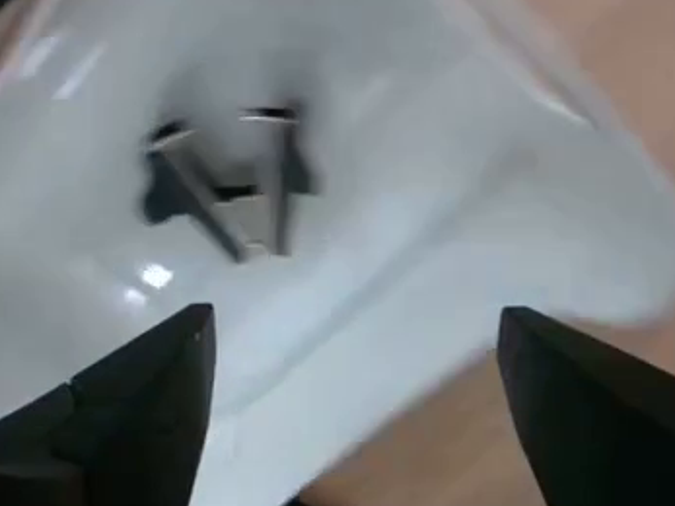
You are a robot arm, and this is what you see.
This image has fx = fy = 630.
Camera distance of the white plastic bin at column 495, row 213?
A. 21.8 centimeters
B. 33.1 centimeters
A. 21.8 centimeters
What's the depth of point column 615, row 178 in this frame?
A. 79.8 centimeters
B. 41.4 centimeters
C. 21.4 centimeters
C. 21.4 centimeters
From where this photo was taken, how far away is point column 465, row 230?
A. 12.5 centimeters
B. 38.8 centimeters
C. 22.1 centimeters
C. 22.1 centimeters
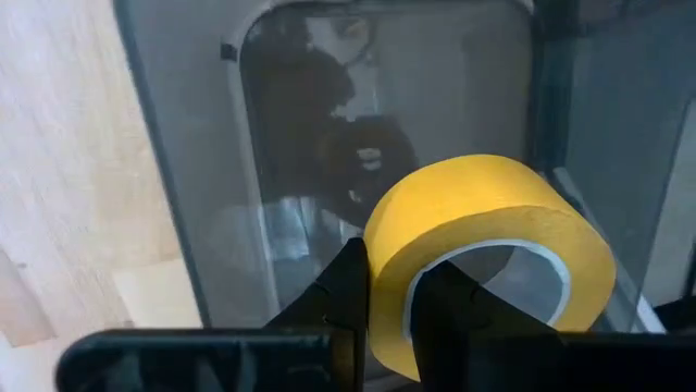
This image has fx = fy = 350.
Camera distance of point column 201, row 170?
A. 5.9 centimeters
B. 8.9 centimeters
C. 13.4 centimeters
C. 13.4 centimeters
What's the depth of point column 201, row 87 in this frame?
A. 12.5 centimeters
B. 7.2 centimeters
A. 12.5 centimeters
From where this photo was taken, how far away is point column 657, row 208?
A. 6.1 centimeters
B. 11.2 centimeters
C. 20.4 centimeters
C. 20.4 centimeters
